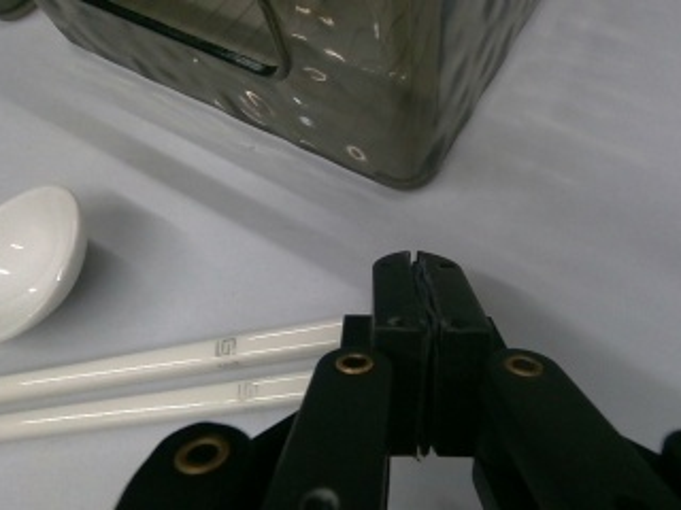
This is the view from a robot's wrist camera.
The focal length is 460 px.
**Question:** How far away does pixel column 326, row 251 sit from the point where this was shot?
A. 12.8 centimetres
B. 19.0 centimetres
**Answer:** A. 12.8 centimetres

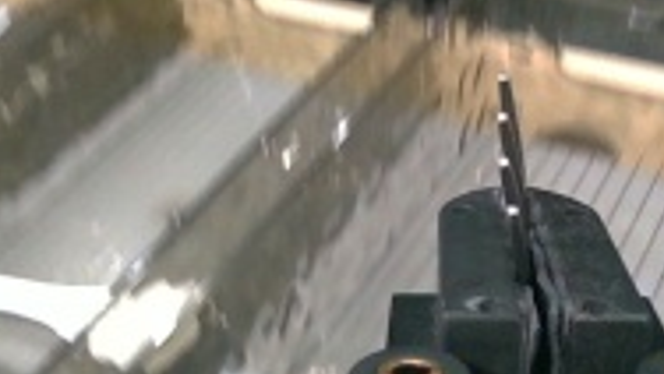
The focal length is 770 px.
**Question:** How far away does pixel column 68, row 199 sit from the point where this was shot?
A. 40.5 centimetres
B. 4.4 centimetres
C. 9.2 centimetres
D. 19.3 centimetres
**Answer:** A. 40.5 centimetres

